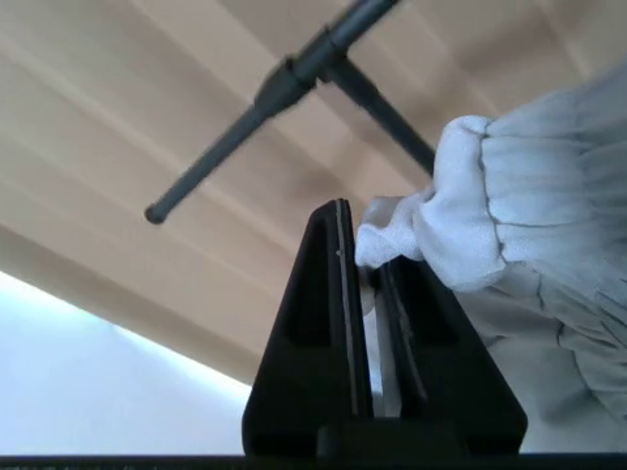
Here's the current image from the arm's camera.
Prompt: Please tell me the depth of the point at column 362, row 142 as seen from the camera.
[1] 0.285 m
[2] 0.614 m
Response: 2

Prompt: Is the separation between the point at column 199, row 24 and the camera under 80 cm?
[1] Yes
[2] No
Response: 1

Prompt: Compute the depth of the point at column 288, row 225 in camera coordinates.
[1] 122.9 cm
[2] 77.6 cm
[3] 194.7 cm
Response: 2

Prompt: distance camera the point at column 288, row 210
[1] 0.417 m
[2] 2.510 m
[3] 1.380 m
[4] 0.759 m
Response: 4

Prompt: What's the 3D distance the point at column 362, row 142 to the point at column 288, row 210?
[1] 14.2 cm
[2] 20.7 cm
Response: 2

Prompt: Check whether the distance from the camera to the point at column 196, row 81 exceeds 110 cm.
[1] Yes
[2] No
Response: 2

